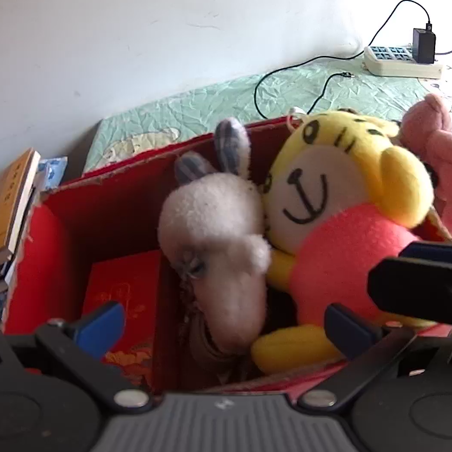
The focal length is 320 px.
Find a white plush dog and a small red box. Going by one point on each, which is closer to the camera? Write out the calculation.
White plush dog: at (210, 231), depth ≈ 19.7 cm
Small red box: at (141, 282), depth ≈ 27.1 cm
Comparison: 19.7 < 27.1
Answer: white plush dog
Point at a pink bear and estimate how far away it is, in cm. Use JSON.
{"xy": [426, 134], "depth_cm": 26.3}
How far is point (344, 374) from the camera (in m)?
0.07
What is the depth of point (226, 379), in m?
0.23
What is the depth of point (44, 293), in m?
0.23
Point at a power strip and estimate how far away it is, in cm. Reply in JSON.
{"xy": [383, 62], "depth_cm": 49.2}
